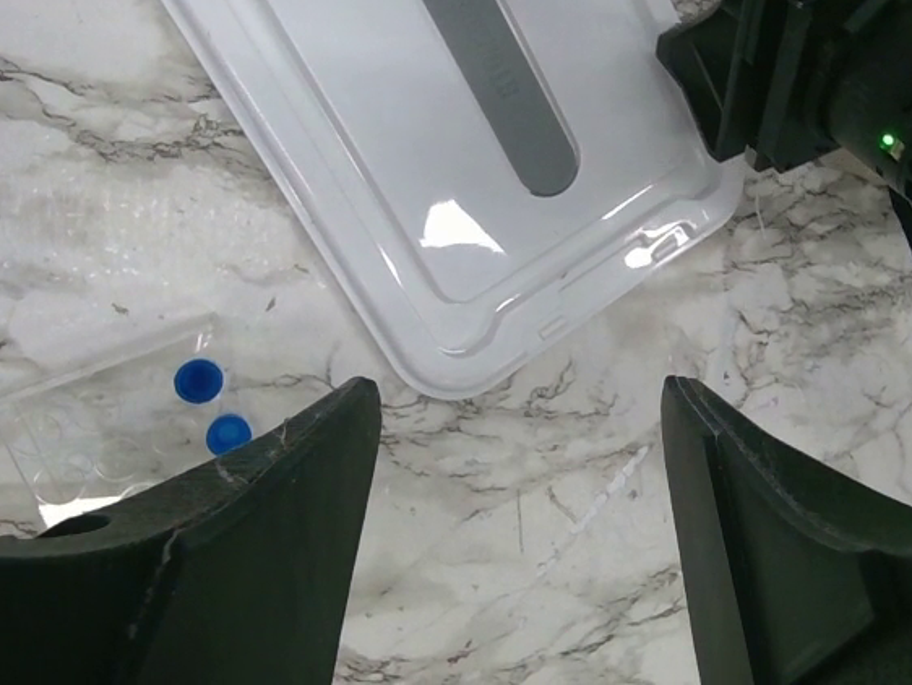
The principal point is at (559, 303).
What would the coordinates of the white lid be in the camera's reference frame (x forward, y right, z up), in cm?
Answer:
(31.3, -6.0, 11.8)
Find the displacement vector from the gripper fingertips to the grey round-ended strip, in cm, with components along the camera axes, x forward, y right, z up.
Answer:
(19.0, -1.1, 10.3)
